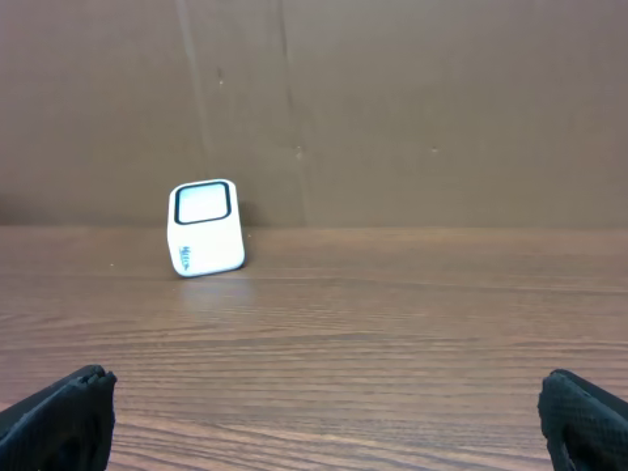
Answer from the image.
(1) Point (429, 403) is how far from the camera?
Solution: 12.7 in.
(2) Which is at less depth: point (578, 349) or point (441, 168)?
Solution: Point (578, 349).
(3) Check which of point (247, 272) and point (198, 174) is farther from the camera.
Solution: Point (198, 174).
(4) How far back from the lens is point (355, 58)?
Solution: 21.5 in.
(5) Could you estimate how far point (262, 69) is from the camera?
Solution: 22.9 in.
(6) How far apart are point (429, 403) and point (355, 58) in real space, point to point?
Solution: 16.7 in.
